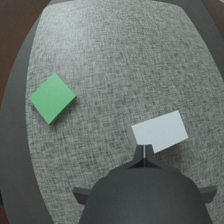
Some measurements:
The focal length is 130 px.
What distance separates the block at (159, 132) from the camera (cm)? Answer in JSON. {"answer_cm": 14.9}
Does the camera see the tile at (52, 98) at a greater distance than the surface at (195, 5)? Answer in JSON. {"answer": false}
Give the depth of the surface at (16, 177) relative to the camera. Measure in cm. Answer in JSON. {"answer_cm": 15.6}
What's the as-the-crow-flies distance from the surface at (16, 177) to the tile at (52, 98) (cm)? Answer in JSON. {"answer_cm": 13.8}
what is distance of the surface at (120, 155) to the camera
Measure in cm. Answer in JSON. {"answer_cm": 17.5}
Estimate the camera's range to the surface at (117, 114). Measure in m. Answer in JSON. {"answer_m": 0.189}
